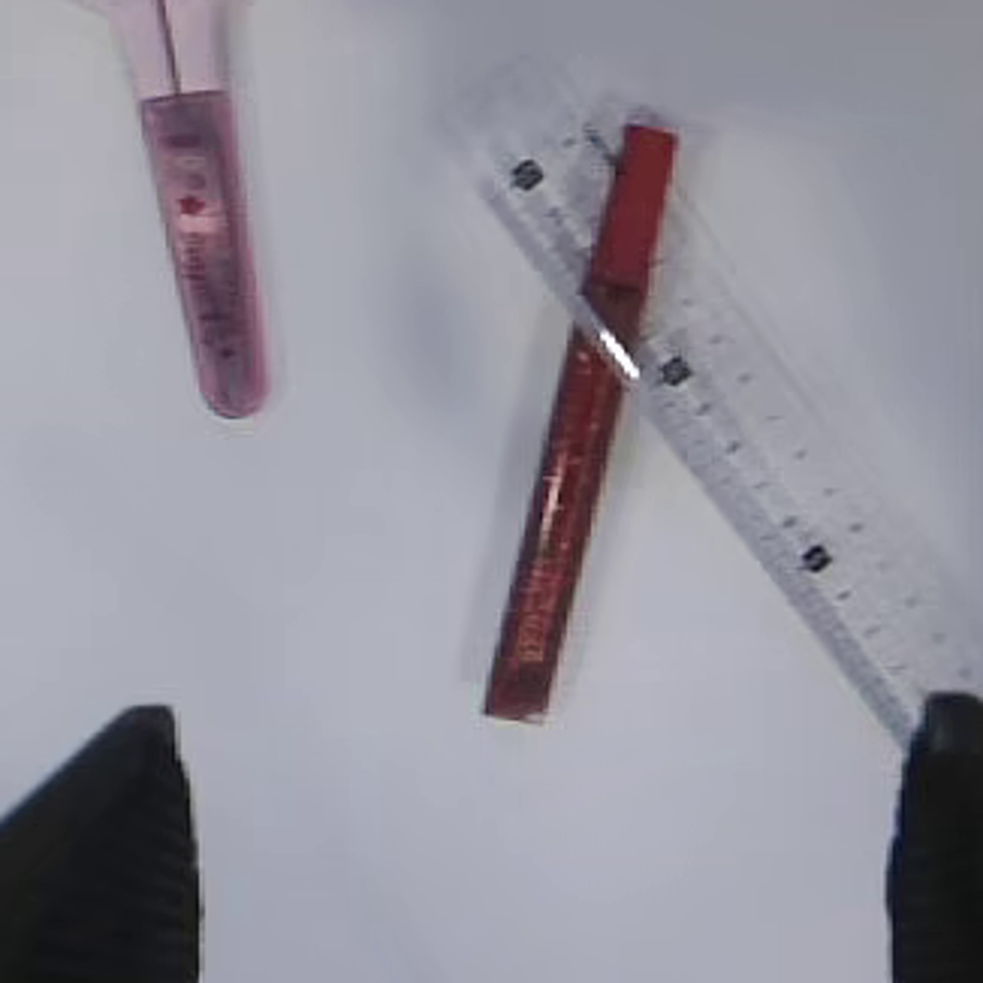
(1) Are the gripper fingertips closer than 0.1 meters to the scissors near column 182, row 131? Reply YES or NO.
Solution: NO
